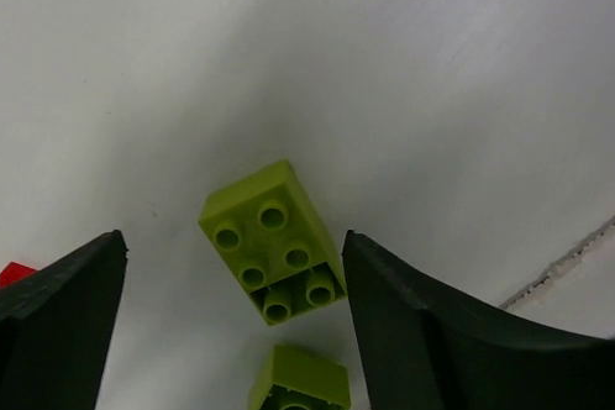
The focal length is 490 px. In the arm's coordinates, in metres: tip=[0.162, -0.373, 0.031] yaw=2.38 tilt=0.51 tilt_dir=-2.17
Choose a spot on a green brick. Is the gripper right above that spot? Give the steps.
Green brick: pixel (262, 221)
Spot straight below the gripper: (233, 238)
Error right in the picture ≈ 0.009 m
Error up in the picture ≈ 0.008 m
Picture right, in the arm's axes = (cos(yaw), sin(yaw)) = (cos(2.38), sin(2.38)) = (-0.724, 0.690)
Picture up, in the arm's axes = (-sin(yaw), cos(yaw)) = (-0.690, -0.724)
Move = error right * picture right + error up * picture up = 0.009 * (-0.724, 0.690) + 0.008 * (-0.690, -0.724) = (-0.012, 0.000) m
New position = tip + move = (0.162, -0.373) + (-0.012, 0.000) = (0.150, -0.373) m
Length of the move = sqrt((-0.012)^2 + 0.000^2) = 0.012 m
Lined up (within 0.02 m)? 0.012 < 0.02, so yes
